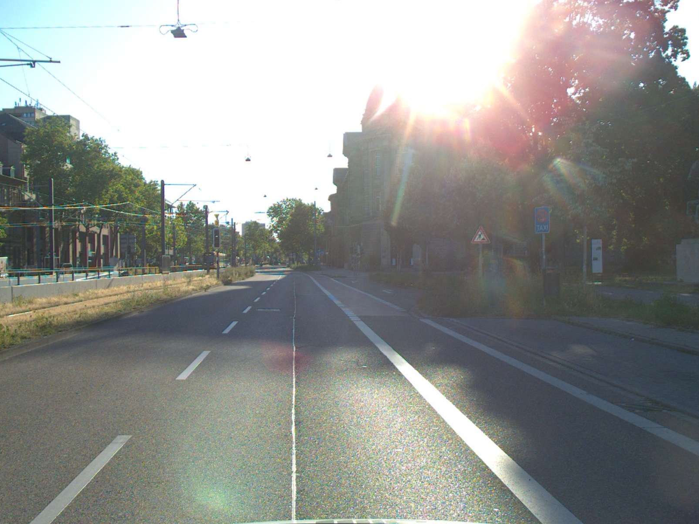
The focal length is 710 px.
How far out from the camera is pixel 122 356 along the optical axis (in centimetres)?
1127

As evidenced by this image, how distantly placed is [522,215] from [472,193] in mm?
20459

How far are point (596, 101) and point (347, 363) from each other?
3385 cm

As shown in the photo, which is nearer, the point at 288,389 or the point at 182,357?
the point at 288,389

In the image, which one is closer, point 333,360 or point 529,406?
point 529,406

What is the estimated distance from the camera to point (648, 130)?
4043cm

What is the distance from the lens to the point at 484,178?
106 feet

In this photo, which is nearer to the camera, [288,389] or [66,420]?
[66,420]

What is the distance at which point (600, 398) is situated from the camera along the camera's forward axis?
26.6 feet

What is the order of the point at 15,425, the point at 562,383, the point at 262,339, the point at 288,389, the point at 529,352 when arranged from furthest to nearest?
the point at 262,339
the point at 529,352
the point at 562,383
the point at 288,389
the point at 15,425

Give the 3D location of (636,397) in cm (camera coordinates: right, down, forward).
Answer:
(334, 150, 829)

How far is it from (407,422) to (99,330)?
408 inches

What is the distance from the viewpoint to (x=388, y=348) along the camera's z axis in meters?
12.5

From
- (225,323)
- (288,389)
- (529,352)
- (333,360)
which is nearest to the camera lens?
(288,389)

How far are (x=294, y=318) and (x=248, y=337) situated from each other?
4.56 m

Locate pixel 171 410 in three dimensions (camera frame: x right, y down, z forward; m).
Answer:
(-1.83, 1.45, 7.21)

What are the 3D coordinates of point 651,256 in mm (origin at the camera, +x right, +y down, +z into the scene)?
(24986, -436, 59001)

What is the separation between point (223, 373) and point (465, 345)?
5.26 m

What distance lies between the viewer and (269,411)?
286 inches

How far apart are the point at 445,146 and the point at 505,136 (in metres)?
5.02

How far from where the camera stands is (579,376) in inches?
383

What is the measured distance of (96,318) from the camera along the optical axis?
16.8 metres

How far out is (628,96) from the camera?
38687mm
